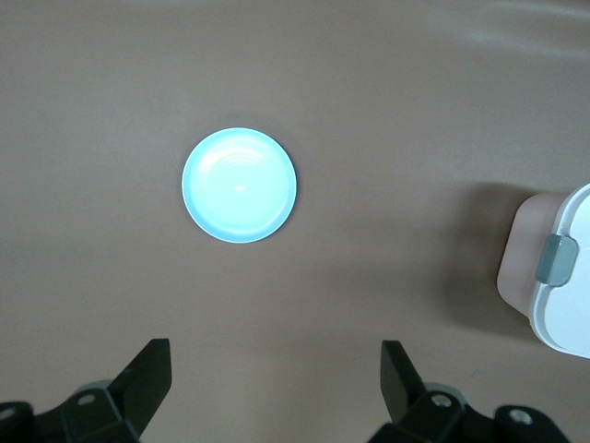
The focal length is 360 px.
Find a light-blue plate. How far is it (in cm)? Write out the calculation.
Pixel: (238, 175)
Endpoints: (239, 128), (239, 243)
Size in the image = 243 - 128 = 115 px
Real size ≈ 18.5 cm
Depth = focal length · real size / size in the image = 360 · 18.5 / 115 = 57.9 cm
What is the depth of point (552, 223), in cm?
47.8
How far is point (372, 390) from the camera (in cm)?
64.2
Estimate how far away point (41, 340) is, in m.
0.628
